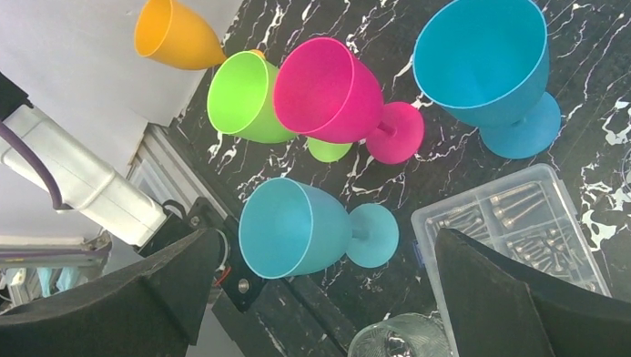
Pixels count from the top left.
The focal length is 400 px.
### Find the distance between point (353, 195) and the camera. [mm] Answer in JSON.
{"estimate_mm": 483}

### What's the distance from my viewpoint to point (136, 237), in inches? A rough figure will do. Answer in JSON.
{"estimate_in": 18}

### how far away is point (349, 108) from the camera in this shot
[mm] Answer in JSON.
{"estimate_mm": 313}

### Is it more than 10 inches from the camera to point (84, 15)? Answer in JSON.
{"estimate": true}

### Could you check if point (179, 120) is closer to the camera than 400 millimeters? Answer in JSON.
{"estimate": false}

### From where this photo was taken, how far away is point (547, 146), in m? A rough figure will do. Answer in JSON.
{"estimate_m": 0.36}

